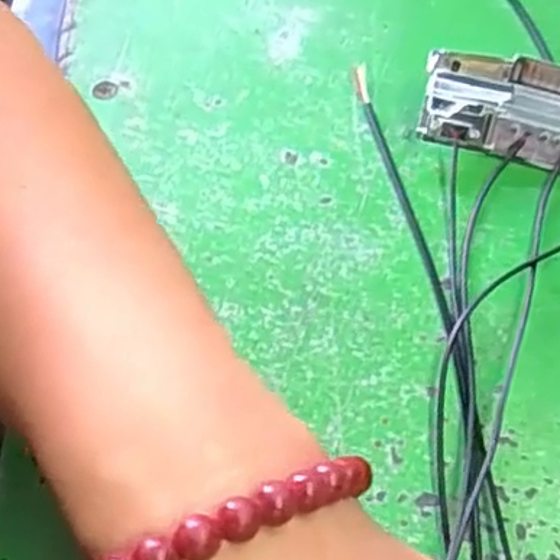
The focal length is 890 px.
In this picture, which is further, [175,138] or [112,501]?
[175,138]

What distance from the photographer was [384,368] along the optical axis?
0.284 m

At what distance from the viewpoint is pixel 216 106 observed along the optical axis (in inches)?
13.63

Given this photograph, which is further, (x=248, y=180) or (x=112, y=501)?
(x=248, y=180)

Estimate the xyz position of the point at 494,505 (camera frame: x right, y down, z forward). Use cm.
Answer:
(6.3, 6.7, 25.7)

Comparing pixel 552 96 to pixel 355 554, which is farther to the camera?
pixel 552 96

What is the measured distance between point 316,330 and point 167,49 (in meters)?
0.141

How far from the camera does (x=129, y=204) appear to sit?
22.6 centimetres

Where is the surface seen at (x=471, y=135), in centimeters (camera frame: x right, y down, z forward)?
(7.0, -5.3, 32.2)

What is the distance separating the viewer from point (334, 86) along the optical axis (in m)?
0.349

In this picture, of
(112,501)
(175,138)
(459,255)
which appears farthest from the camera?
(175,138)

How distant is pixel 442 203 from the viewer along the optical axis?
31.9 centimetres

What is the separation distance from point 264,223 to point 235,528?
17.1 cm

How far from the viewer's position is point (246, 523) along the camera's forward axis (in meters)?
0.158

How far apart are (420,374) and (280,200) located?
84 millimetres

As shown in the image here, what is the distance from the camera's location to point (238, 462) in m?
0.170

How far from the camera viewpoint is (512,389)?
27.8 cm

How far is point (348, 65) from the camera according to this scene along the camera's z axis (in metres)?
0.353

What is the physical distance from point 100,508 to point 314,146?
195 mm

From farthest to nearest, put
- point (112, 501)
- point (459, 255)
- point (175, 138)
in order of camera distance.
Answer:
point (175, 138) → point (459, 255) → point (112, 501)

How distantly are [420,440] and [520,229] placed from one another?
0.089 metres

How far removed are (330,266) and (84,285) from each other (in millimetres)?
121

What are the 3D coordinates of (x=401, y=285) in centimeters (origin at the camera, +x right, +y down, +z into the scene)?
(4.1, 0.2, 29.9)
